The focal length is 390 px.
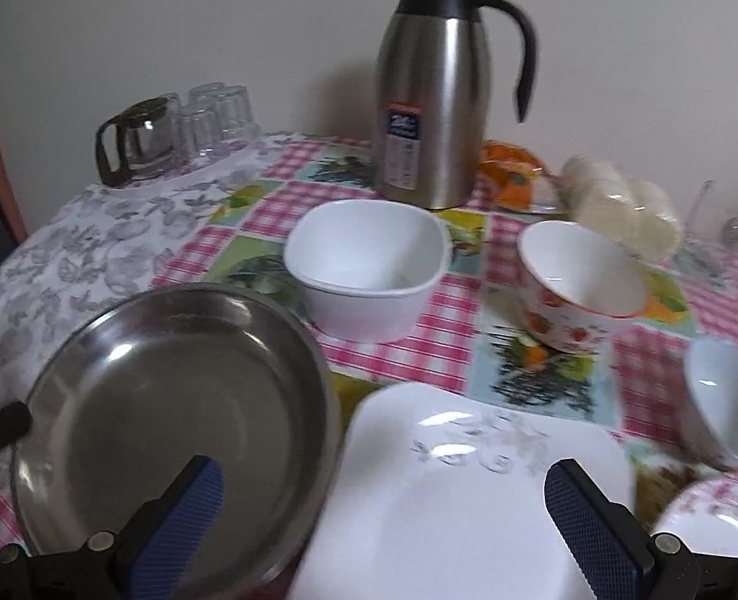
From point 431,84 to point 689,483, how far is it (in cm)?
41.2

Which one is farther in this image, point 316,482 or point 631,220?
point 631,220

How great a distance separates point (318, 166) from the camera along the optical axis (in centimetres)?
50.5

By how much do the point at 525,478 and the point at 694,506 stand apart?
0.441 ft

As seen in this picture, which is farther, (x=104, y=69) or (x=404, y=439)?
(x=104, y=69)

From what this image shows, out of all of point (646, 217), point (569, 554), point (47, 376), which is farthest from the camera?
point (646, 217)

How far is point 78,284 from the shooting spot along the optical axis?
0.34 metres

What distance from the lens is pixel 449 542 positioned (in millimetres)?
175

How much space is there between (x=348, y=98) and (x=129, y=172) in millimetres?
358

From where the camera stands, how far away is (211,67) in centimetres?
57.0

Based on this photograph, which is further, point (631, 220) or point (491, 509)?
point (631, 220)

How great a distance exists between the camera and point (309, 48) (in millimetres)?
522

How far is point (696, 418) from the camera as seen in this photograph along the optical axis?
178mm

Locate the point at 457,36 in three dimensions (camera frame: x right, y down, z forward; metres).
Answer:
(0.082, -0.261, 0.310)

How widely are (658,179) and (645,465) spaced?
497 mm

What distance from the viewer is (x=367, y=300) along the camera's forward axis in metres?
0.23

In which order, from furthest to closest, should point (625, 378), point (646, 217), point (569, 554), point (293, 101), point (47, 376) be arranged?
point (293, 101) > point (646, 217) > point (625, 378) > point (47, 376) > point (569, 554)

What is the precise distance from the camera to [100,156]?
0.43 m

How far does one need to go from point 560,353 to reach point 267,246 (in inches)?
11.09

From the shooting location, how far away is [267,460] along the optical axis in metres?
0.21

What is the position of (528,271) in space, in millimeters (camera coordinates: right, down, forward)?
(111, -22, 256)

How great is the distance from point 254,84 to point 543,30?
46.8 cm

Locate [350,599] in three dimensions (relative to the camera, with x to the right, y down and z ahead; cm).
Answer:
(-1.0, 14.0, 14.4)
